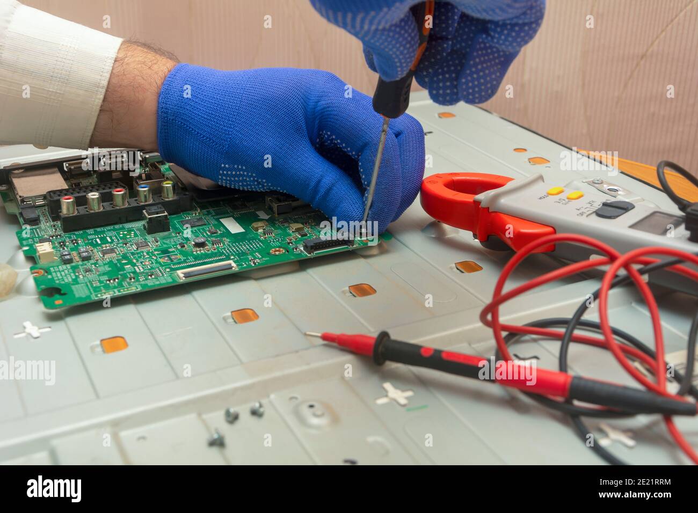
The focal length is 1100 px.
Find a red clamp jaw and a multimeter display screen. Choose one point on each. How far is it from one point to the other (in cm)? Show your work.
Red clamp jaw: pixel (474, 216), depth ≈ 61.8 cm
Multimeter display screen: pixel (658, 222), depth ≈ 57.1 cm
Gap across the image ≈ 9.0 cm
Depth gap = 61.8 − 57.1 = 4.7 cm
Total distance = √(gap across the image² + depth gap²) = √(9.0² + 4.7²) = 10.2 cm
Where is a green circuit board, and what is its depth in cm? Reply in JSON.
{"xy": [169, 250], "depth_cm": 60.1}
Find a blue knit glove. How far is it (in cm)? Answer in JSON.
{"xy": [290, 137], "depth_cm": 64.1}
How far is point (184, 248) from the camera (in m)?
0.603
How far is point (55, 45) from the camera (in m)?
0.631
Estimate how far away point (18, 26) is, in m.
0.625
